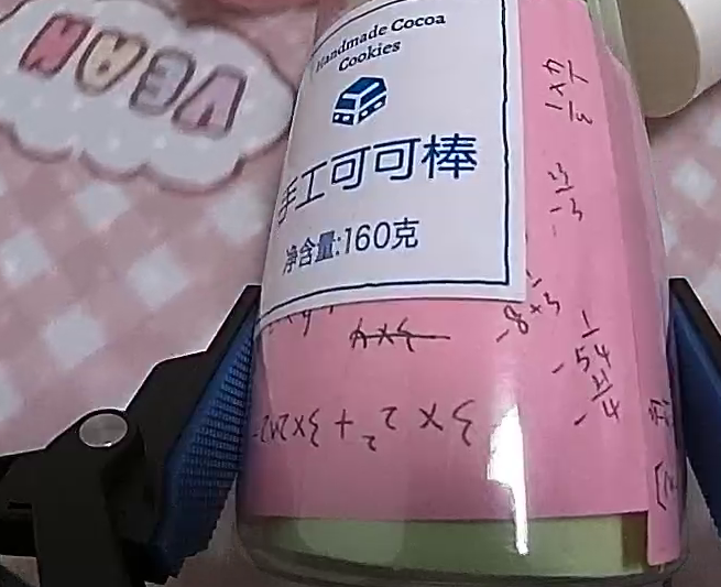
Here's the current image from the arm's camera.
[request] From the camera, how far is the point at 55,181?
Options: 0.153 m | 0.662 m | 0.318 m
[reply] 0.153 m
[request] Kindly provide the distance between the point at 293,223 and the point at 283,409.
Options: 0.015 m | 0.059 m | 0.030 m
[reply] 0.030 m
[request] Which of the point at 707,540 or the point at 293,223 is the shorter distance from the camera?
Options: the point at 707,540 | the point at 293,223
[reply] the point at 293,223
